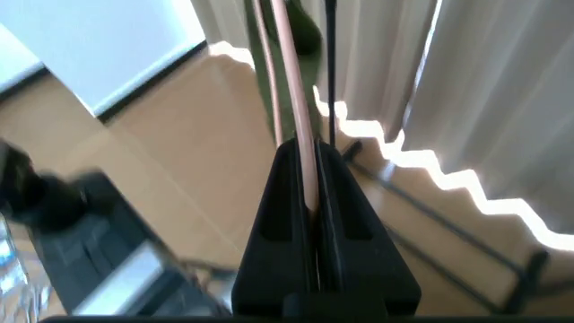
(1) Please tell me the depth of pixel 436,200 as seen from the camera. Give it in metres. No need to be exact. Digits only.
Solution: 1.06
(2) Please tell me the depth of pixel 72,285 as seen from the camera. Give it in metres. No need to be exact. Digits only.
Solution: 0.40
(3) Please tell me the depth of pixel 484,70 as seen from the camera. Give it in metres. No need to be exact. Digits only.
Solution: 0.77
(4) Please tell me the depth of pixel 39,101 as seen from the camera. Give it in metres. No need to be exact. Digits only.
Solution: 1.78
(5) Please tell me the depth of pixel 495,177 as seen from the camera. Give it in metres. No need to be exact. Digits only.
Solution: 1.04
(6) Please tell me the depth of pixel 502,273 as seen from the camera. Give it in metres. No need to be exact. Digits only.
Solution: 0.91
